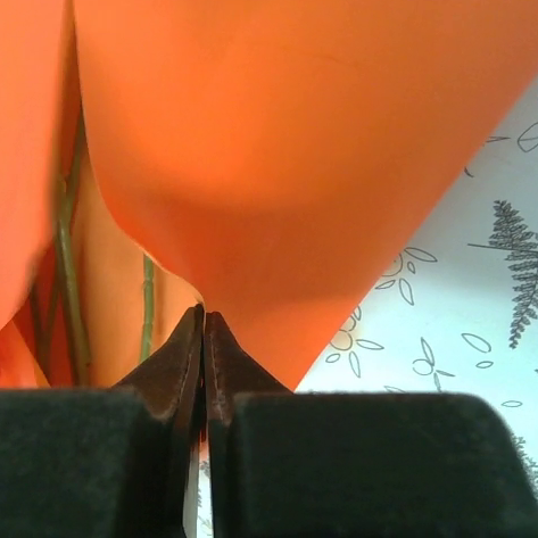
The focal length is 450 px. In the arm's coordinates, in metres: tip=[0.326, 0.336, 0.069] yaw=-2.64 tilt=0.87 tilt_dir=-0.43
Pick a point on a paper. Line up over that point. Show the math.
Paper: at (298, 141)
Where the gripper would land: (245, 301)
Offset right in the image: about 0.012 m
Offset up in the image: about 0.060 m
Image right, in the arm's axes = (cos(yaw), sin(yaw)) = (cos(-2.64), sin(-2.64)) = (-0.877, -0.481)
Image up, in the arm's axes = (-sin(yaw), cos(yaw)) = (0.481, -0.877)
Move = offset right * image right + offset up * image up = 0.012 * (-0.877, -0.481) + 0.060 * (0.481, -0.877) = (0.018, -0.058) m
Goal = tip + move = (0.326, 0.336) + (0.018, -0.058) = (0.344, 0.278) m
Distance to move = sqrt(0.018^2 + (-0.058)^2) = 0.061 m
Lined up to begin with (within 0.02 m)? 0.061 >= 0.02, so no
